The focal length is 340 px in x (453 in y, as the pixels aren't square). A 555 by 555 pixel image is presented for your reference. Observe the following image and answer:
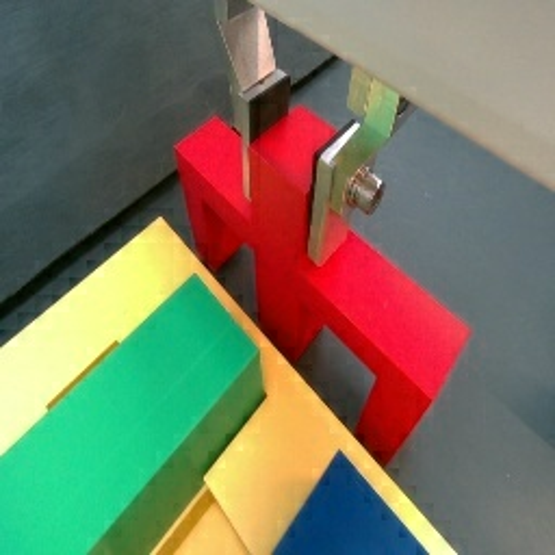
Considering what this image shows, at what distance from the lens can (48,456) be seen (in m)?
0.101

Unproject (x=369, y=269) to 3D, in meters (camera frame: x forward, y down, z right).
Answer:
(0.145, -0.003, 0.042)

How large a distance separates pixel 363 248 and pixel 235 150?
0.078 m

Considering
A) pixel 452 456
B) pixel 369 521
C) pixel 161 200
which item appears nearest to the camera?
pixel 369 521

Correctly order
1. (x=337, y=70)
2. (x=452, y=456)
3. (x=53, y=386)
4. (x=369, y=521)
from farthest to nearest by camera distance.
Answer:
(x=337, y=70)
(x=452, y=456)
(x=53, y=386)
(x=369, y=521)

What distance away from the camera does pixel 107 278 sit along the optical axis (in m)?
0.167

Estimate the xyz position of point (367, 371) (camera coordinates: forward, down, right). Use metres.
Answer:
(0.197, 0.040, 0.056)

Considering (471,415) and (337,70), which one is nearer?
(471,415)

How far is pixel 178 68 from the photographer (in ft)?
0.909

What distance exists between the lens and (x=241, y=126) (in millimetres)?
131

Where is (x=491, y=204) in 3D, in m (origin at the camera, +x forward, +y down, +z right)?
(0.257, -0.043, 0.168)

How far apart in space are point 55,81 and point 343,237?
22.3 cm

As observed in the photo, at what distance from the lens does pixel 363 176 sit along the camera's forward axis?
111 millimetres

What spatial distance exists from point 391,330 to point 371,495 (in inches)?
2.03

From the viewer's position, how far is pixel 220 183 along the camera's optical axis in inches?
6.64

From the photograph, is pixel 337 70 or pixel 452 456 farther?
pixel 337 70

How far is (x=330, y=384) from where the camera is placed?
0.194 metres

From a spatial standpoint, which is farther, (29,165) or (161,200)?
(161,200)

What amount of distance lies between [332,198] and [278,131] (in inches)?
1.46

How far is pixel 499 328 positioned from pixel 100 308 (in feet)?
0.741

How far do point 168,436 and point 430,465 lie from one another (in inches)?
5.36

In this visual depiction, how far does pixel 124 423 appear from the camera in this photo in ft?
0.344

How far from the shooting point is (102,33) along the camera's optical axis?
0.814 ft
